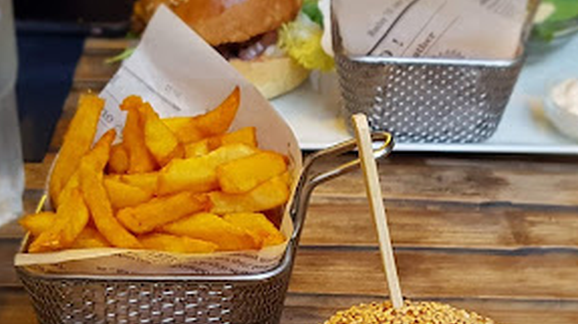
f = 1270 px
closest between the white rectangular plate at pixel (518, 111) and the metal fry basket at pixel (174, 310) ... metal fry basket
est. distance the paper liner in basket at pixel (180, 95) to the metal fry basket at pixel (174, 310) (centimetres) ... 11.9
